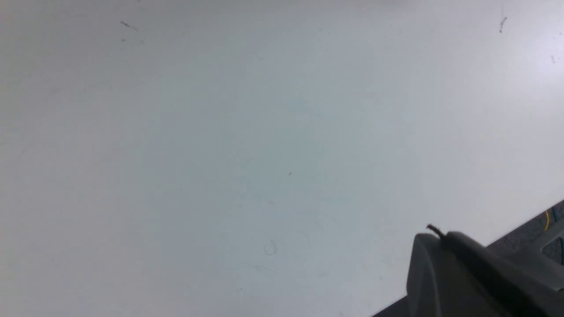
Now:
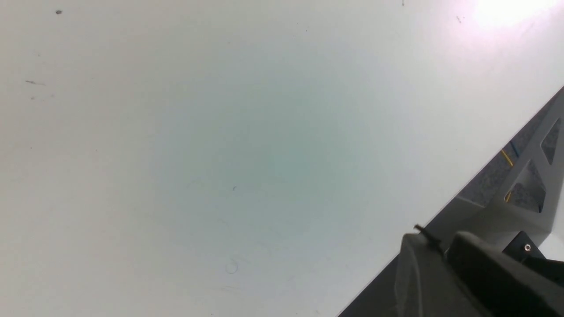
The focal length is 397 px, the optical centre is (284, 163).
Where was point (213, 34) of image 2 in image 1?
[306, 17]
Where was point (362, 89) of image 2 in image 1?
[439, 106]
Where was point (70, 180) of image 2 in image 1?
[140, 128]
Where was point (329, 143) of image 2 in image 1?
[393, 153]
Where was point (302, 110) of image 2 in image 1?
[374, 113]
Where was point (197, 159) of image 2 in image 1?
[262, 137]
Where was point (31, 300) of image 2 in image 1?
[78, 232]
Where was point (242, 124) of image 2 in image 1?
[313, 113]
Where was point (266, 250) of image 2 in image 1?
[307, 241]
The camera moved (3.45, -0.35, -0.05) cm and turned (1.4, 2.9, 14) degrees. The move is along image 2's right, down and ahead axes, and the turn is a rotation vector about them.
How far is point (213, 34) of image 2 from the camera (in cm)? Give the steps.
Match in image 1: (306, 17)
Lens distortion: small
With the camera's turn undone = (306, 17) rotated by (-1.4, -2.9, -14) degrees = (251, 29)
Parallax in x = 251 - 213 = 38 px
Pixels from centre = 251 - 284 = -33 px
Depth = (focal length * move right - pixels from centre * move ahead) / parallax = (397 * 3.45 - (-33) * (-0.05)) / 38 = (1369.65 - 1.65) / 38 = 1368 / 38 = 36.0 cm
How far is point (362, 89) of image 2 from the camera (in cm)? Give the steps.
Match in image 1: (439, 106)
Lens distortion: small
With the camera's turn undone = (439, 106) rotated by (-1.4, -2.9, -14) degrees = (399, 84)
Parallax in x = 399 - 362 = 37 px
Pixels from centre = 399 - 284 = 115 px
Depth = (focal length * move right - pixels from centre * move ahead) / parallax = (397 * 3.45 - 115 * (-0.05)) / 37 = (1369.65 - (-5.75)) / 37 = 1375.4 / 37 = 37.2 cm
